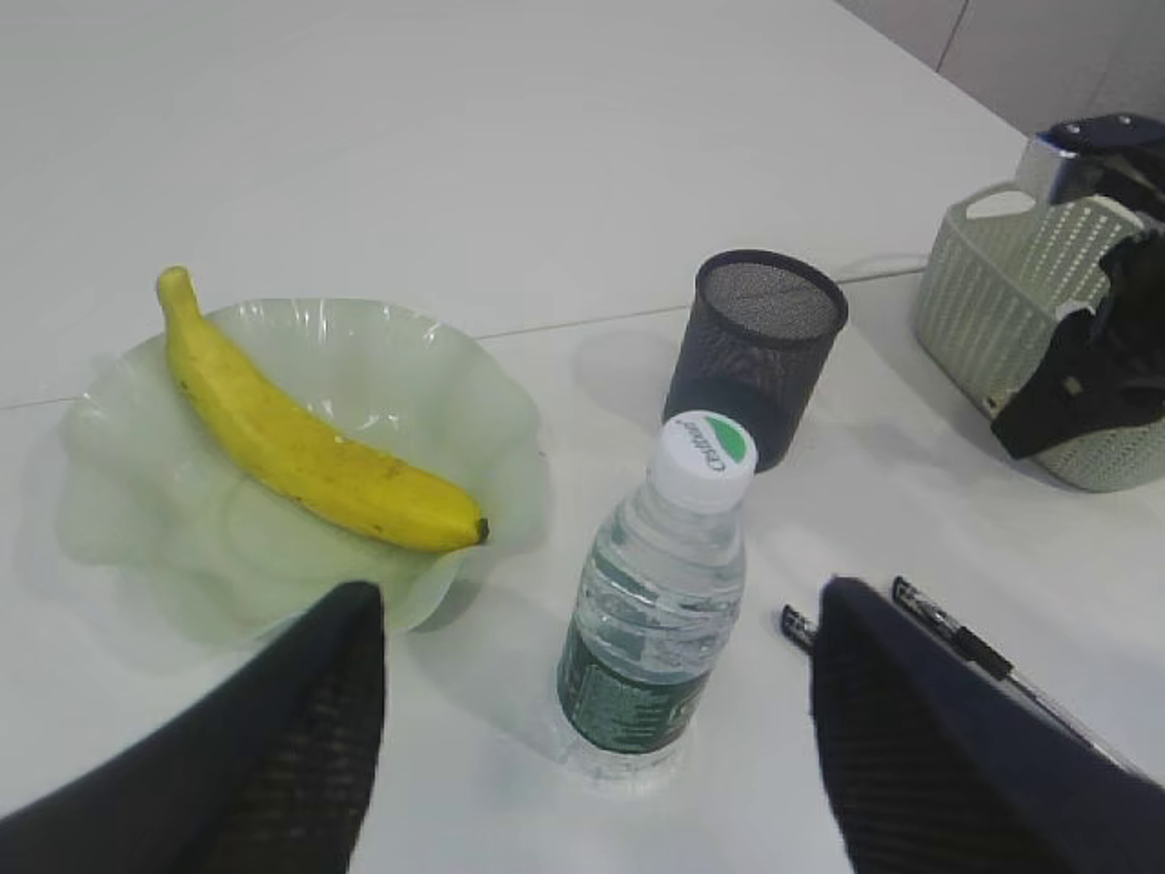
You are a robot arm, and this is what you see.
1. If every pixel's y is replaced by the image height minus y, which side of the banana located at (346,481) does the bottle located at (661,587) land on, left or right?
right
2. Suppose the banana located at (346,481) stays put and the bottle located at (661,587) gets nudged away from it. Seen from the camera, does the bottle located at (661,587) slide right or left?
right
